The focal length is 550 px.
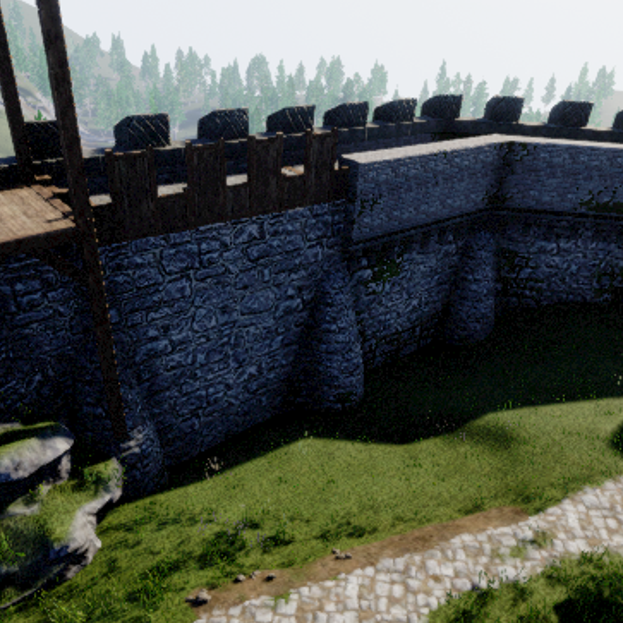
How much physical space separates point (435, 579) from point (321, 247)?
36.0 ft

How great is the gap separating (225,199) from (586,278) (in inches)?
696

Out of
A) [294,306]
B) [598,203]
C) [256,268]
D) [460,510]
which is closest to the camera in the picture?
[460,510]

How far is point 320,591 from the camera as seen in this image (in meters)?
11.4

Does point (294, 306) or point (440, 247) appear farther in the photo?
point (440, 247)

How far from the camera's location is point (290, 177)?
55.0ft

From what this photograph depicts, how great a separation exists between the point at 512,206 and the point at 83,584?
816 inches

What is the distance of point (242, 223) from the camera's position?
16.3m

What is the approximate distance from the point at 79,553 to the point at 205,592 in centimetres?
344

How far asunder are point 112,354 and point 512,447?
12.4 metres

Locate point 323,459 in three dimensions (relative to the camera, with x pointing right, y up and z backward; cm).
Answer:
(38, -495, -1782)

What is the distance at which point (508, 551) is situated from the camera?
12.6m

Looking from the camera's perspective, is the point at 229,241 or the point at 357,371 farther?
the point at 357,371

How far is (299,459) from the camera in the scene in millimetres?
17778

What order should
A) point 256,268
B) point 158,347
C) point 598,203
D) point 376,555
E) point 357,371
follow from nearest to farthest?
point 376,555, point 158,347, point 256,268, point 357,371, point 598,203

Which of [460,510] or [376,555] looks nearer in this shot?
[376,555]

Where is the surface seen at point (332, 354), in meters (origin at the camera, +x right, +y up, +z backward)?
(0.72, -1.63, -19.85)

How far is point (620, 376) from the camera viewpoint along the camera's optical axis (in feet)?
61.1

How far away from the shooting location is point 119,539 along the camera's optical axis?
1342 cm

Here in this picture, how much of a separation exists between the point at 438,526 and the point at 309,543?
346 cm

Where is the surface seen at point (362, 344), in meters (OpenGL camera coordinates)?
(2.08, -1.42, -22.52)

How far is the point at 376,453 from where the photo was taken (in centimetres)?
1829

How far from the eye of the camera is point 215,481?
16467mm
